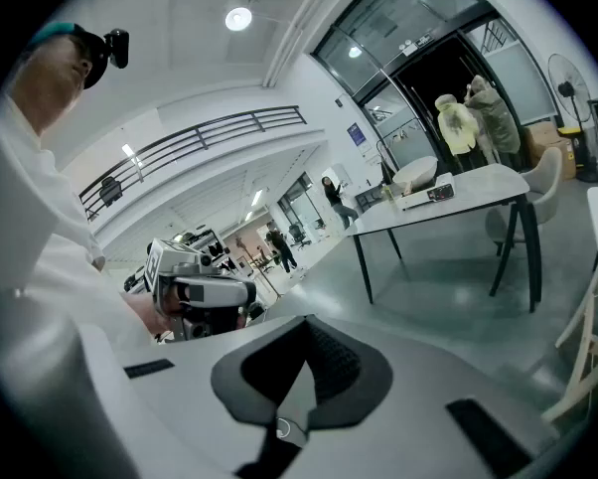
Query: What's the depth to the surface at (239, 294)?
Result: From the lens, the surface at (239, 294) is about 13.6 centimeters away.
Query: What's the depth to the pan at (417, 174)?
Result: From the lens, the pan at (417, 174) is about 67.0 centimeters away.
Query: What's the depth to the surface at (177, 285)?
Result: From the lens, the surface at (177, 285) is about 13.9 centimeters away.
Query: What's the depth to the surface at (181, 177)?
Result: From the lens, the surface at (181, 177) is about 212.8 centimeters away.
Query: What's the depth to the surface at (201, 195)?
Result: From the lens, the surface at (201, 195) is about 287.8 centimeters away.
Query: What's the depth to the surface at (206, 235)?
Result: From the lens, the surface at (206, 235) is about 212.7 centimeters away.
